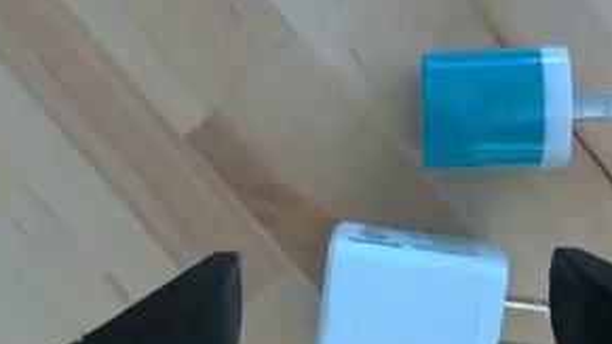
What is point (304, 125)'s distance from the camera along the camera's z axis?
7.63 inches

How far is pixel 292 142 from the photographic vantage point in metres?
0.20

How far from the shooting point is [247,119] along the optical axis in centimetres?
19.6

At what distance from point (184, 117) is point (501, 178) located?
91 millimetres

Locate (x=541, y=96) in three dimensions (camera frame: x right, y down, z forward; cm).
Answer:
(5.5, -1.8, 15.7)

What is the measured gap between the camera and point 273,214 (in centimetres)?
19.9

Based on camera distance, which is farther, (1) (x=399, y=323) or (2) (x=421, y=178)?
(2) (x=421, y=178)

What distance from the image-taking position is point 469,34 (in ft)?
0.60

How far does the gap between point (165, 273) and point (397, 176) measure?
7.4 centimetres

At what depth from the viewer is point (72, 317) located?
0.21 meters

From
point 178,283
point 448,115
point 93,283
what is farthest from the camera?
point 93,283

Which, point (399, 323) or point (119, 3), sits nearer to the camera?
point (399, 323)

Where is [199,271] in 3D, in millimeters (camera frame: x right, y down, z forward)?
(-15, 14, 99)

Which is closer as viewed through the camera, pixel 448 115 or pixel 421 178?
pixel 448 115

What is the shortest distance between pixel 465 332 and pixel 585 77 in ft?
0.25

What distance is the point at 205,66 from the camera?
19.5 centimetres

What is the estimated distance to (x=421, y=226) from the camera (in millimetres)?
193

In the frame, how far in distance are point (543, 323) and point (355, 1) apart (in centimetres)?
10.5

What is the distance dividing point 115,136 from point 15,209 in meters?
0.04

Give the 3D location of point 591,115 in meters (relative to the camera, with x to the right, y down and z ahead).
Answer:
(0.077, -0.015, 0.181)

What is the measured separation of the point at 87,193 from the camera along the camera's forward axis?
0.675 ft

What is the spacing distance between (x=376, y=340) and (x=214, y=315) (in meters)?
0.09

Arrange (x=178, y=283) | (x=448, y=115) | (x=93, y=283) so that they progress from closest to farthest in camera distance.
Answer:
1. (x=178, y=283)
2. (x=448, y=115)
3. (x=93, y=283)
